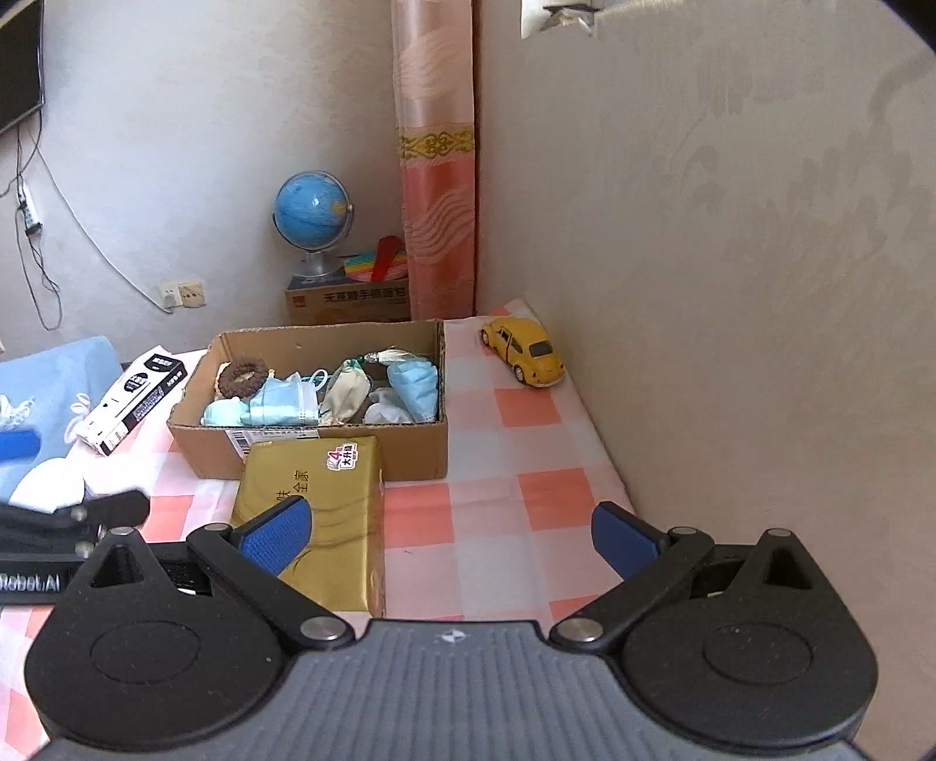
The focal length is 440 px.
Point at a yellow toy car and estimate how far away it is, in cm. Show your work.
Location: (523, 357)
Opposite edges: (508, 366), (546, 330)
Size in the image = √((546 - 508)² + (366 - 330)²) = 52 px
Physical size ≈ 5.3 cm
Distance = focal length · physical size / size in the image = 440 · 5.3 / 52 = 44.8 cm
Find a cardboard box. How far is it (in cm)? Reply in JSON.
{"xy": [410, 445], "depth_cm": 31.0}
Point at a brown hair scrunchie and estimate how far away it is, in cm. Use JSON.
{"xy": [243, 376], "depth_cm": 35.7}
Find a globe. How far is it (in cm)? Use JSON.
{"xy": [313, 220], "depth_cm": 97.5}
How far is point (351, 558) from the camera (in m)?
0.22
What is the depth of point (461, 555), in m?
0.29
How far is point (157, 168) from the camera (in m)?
0.94
